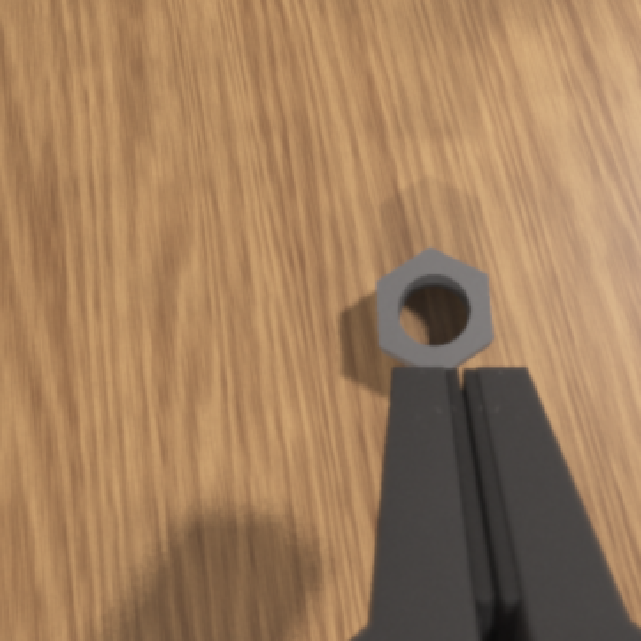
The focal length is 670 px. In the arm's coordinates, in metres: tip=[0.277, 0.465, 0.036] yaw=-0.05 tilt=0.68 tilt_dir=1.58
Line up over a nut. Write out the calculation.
Nut: at (450, 280)
Where the gripper would land if lowered straight down: (447, 432)
Gap right in the picture ~ 0.001 m
Gap up in the picture ~ 0.034 m
Picture right, in the arm's axes = (cos(yaw), sin(yaw)) = (cos(-0.05), sin(-0.05)) = (0.999, -0.050)
Picture up, in the arm's axes = (-sin(yaw), cos(yaw)) = (0.050, 0.999)
Move = gap right * picture right + gap up * picture up = 0.001 * (0.999, -0.050) + 0.034 * (0.050, 0.999) = (0.003, 0.034) m
Target = tip + move = (0.277, 0.465) + (0.003, 0.034) = (0.280, 0.499) m
Length of the move = sqrt(0.003**2 + 0.034**2) = 0.034 m
Lined up to begin with (within 0.02 m)? 0.034 >= 0.02, so no
